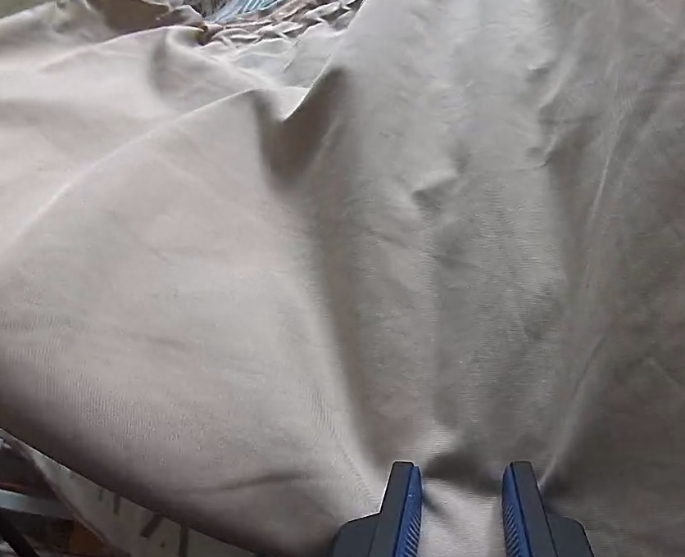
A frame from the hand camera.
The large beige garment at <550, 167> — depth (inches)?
Roughly 5.1in.
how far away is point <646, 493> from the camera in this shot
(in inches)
Roughly 3.4in.
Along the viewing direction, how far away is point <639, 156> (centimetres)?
Roughly 10.5cm.
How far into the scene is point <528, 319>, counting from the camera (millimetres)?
Roughly 118mm.
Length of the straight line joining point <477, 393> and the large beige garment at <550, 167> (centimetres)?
Roughly 6.4cm.
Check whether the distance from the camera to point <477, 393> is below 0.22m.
Yes.
